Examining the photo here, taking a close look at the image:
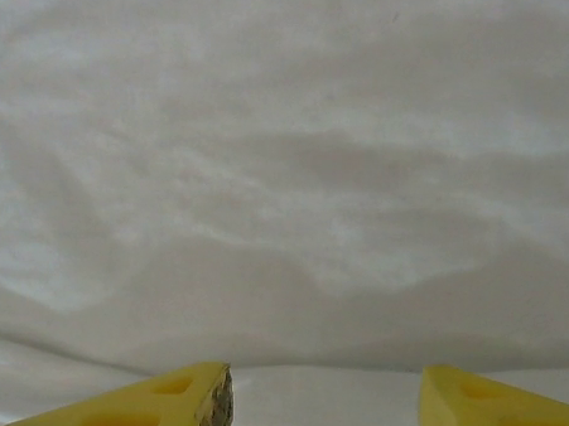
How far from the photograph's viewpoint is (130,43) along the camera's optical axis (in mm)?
160

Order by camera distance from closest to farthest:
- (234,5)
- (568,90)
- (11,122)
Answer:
(568,90)
(234,5)
(11,122)

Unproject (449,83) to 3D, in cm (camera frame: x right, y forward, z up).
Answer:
(4.6, 13.5, 3.6)

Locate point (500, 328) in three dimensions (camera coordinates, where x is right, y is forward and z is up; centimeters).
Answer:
(6.4, 14.2, -3.4)

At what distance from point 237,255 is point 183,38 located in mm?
70

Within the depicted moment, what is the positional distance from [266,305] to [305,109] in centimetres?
6.4

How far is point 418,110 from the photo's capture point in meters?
0.14

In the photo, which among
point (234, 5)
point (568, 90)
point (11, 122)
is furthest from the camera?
point (11, 122)

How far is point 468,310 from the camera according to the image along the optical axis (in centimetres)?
14.4

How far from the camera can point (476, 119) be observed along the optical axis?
0.442 ft

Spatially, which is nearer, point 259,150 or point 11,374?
point 259,150

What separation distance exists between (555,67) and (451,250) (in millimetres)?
57

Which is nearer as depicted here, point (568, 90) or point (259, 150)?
point (568, 90)

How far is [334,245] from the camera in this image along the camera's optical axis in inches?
6.01

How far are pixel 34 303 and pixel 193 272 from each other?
0.07 metres

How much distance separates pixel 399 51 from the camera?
0.14m

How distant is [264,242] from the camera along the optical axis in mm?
159

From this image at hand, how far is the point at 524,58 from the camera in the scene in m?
0.13

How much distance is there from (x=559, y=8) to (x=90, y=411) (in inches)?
5.49

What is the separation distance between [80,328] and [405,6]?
6.08 inches

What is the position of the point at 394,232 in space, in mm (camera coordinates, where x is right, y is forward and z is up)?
(33, 147, -6)

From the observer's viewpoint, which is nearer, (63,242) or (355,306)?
(355,306)

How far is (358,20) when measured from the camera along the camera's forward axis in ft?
0.46
